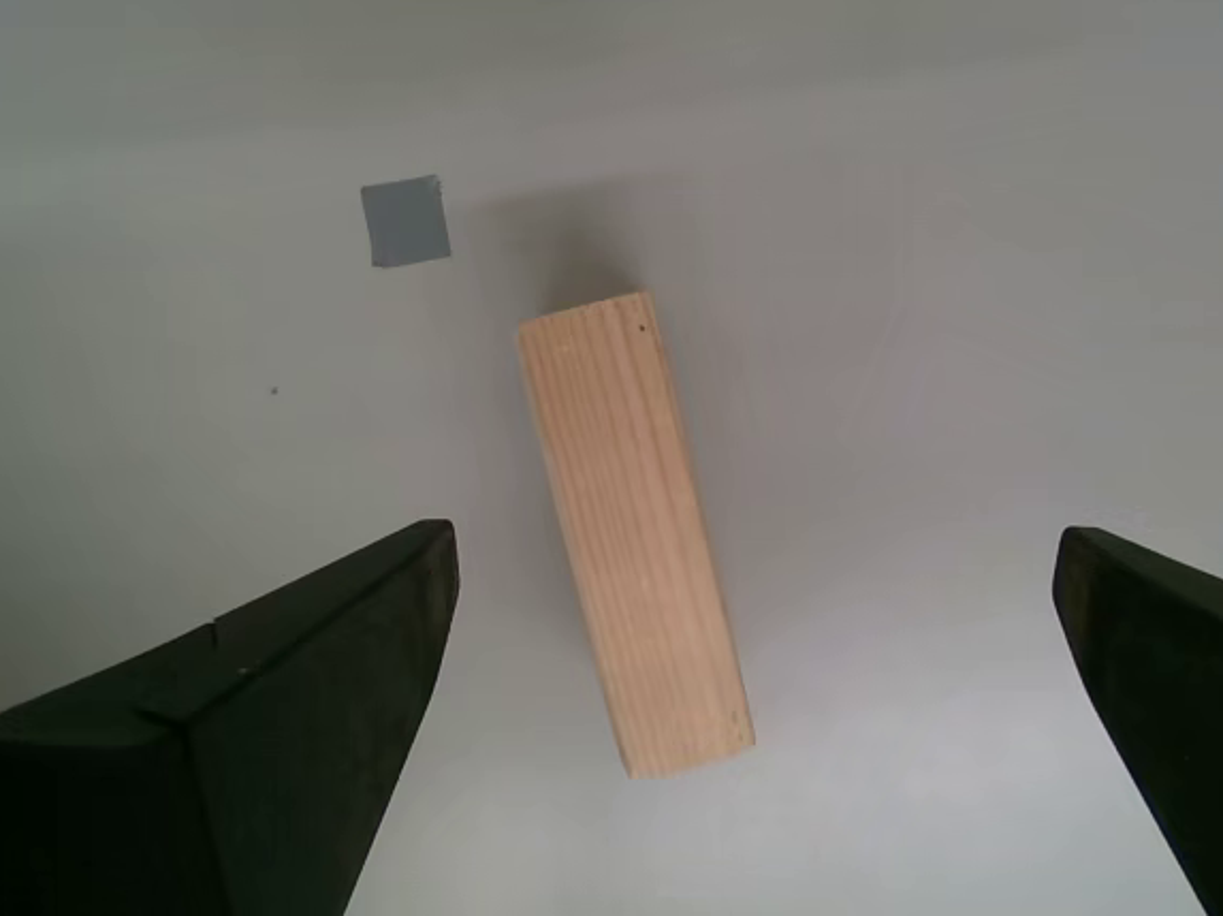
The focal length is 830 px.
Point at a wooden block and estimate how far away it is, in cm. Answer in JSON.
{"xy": [594, 361], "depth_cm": 20.3}
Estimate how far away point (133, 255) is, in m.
0.251
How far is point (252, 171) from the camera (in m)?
0.251
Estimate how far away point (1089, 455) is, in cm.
27.5
